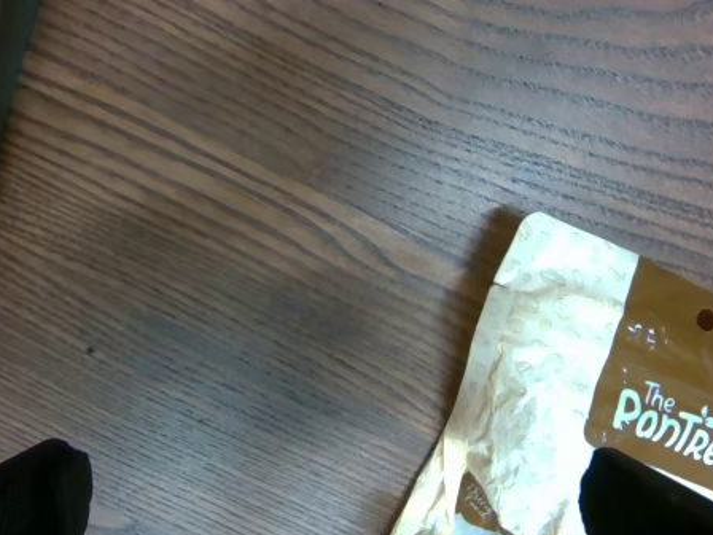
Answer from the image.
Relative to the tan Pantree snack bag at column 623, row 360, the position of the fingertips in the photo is lower.
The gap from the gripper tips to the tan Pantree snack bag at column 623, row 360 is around 13 centimetres.
